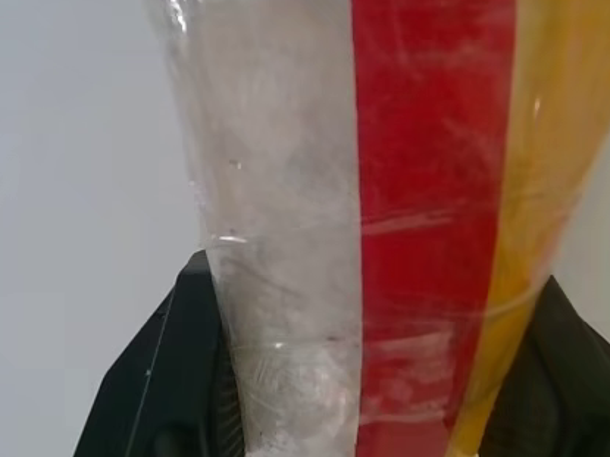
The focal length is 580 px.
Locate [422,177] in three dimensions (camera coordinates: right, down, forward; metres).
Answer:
(0.012, -0.005, 0.059)

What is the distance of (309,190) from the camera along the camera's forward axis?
0.062 meters

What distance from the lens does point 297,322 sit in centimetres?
6.6

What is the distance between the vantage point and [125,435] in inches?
2.46

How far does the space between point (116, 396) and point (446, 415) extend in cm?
3.8

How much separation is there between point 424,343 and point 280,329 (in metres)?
0.016

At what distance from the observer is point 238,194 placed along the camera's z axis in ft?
0.215

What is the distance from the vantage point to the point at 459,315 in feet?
0.205

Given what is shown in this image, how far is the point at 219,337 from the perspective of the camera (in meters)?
0.070

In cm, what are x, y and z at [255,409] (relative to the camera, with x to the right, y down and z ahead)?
(-0.7, 2.4, 7.9)

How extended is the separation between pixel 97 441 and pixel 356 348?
0.030 m

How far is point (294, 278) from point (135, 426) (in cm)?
2.4

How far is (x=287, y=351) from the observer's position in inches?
2.68

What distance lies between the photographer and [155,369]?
0.224 ft

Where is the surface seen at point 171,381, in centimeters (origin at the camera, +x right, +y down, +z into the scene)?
(-1.5, 1.8, 6.7)

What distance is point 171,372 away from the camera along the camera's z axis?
6.8 centimetres

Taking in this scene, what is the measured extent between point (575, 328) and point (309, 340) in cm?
3.1
